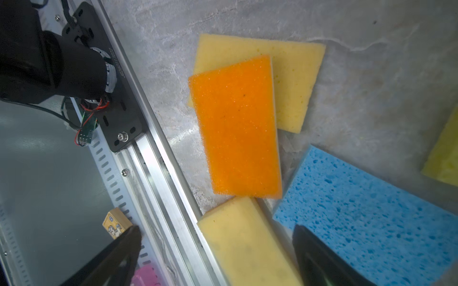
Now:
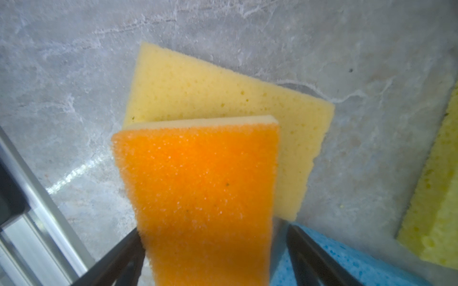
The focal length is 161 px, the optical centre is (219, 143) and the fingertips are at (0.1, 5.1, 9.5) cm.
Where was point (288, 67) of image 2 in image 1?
[316, 27]
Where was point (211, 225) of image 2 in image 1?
[237, 123]
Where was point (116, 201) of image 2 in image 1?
[193, 127]
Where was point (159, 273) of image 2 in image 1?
[209, 157]
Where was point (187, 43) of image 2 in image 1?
[242, 22]
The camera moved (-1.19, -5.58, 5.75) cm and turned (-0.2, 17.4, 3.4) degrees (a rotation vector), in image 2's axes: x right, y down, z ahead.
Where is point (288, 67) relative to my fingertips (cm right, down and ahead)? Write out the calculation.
Same point in image 1: (316, 27)
Lens distortion: small
With the camera's turn undone = (316, 27) rotated by (0.2, -17.4, -3.4) degrees = (252, 36)
Parallax in x = 252 − 288 = -36 px
Pixels from centre = 252 − 219 = 33 px
Depth = (focal length × move right − pixels from centre × move ahead) ÷ parallax = (161 × (-1.19) − 33 × 5.75) ÷ (-36) = (-191.59 − 189.75) ÷ (-36) = -381.34 ÷ (-36) = 10.6 cm
Right of the camera ≈ 4.6 cm
Down from the camera ≈ -4.7 cm
Offset = (right, down, depth) − fingertips = (4.6, -4.7, 10.6) − (0.1, 5.1, 9.5) = (4.5, -9.8, 1.1) cm
Would closing now pinch that exact spot? no
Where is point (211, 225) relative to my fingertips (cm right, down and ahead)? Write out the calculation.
Same point in image 1: (237, 123)
Lens distortion: small
With the camera's turn undone = (237, 123) rotated by (0.2, -17.4, -3.4) degrees = (186, 123)
Parallax in y = 123 − 225 = -102 px
Pixels from centre = 123 − 143 = -20 px
Depth = (focal length × move down − pixels from centre × move ahead) ÷ parallax = (161 × (-5.58) − (-20) × 5.75) ÷ (-102) = (-898.38 − (-115)) ÷ (-102) = -783.38 ÷ (-102) = 7.7 cm
Right of the camera ≈ -0.4 cm
Down from the camera ≈ 3.7 cm
Offset = (right, down, depth) − fingertips = (-0.4, 3.7, 7.7) − (0.1, 5.1, 9.5) = (-0.5, -1.4, -1.8) cm
Would closing now pinch that exact spot? no
